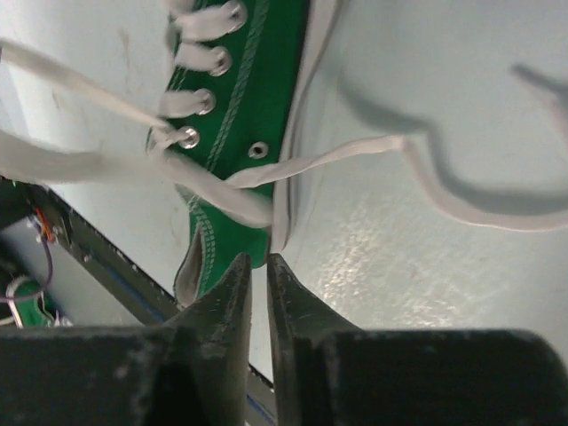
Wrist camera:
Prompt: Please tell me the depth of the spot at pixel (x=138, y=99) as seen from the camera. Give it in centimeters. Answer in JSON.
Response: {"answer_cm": 28.1}

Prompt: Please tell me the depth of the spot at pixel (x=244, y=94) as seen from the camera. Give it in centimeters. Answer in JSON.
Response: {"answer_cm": 15.7}

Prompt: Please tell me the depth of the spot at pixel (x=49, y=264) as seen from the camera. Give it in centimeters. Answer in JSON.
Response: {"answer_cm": 65.2}

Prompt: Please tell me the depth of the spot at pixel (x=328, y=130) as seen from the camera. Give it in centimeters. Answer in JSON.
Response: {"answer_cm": 20.1}

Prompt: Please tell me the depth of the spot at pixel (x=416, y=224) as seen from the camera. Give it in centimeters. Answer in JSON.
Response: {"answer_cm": 19.9}

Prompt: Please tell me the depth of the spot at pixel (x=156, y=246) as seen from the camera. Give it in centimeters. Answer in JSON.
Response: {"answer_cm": 38.6}

